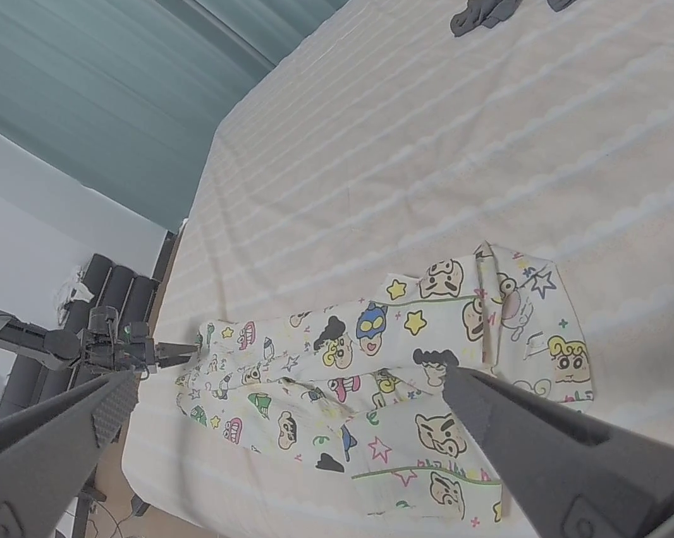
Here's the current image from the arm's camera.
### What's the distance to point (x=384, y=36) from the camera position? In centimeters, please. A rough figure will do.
68

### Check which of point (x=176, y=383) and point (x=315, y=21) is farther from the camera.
point (x=315, y=21)

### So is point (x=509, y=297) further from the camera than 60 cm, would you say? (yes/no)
No

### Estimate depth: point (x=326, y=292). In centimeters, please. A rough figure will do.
48

